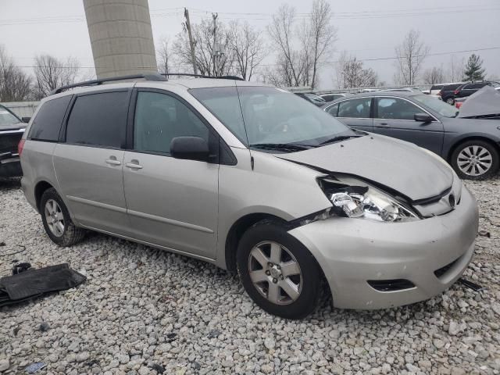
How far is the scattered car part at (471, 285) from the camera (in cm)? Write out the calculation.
Opposite edges: (459, 279), (481, 290)
Actual size ≈ 19.1 cm
Apparent size = √((481 − 459)² + (290 − 279)²) = 25 px
Focal length ≈ 390 px
Distance from the camera = focal length × actual size / apparent size = 390 × 19.1 / 25 = 298.0 cm
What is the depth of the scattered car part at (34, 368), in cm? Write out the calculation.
Opposite edges: (25, 372), (44, 362)
Actual size ≈ 13.5 cm
Apparent size = √((44 − 25)² + (372 − 362)²) = 21 px
Distance from the camera = focal length × actual size / apparent size = 390 × 13.5 / 21 = 250.7 cm
